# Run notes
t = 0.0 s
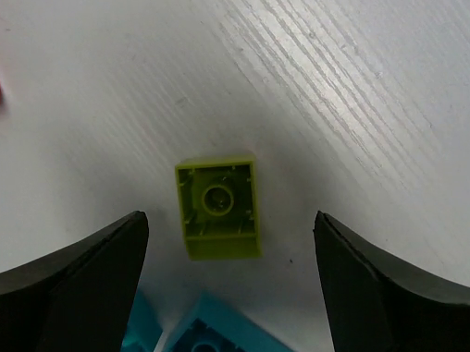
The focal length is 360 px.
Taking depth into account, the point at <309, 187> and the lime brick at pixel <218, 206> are 4.4cm apart.
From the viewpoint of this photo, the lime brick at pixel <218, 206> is 15.1cm away.
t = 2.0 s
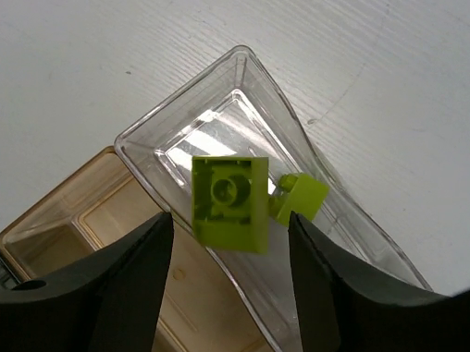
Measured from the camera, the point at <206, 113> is 23.8cm away.
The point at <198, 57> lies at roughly 23.6cm from the camera.
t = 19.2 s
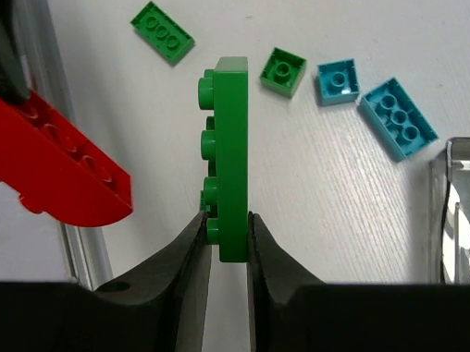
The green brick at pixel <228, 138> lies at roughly 10.5cm from the camera.
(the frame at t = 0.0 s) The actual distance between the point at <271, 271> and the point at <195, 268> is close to 3.7cm.
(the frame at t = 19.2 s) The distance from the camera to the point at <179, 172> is 35.0cm.
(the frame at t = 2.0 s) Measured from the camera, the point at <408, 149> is 23.3cm away.
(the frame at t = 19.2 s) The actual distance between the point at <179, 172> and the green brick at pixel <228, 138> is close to 25.1cm.
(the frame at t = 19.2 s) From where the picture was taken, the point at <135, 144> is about 36.3cm away.
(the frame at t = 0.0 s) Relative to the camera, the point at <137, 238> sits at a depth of 13.8cm.
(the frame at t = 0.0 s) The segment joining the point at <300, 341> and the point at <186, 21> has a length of 16.1cm.
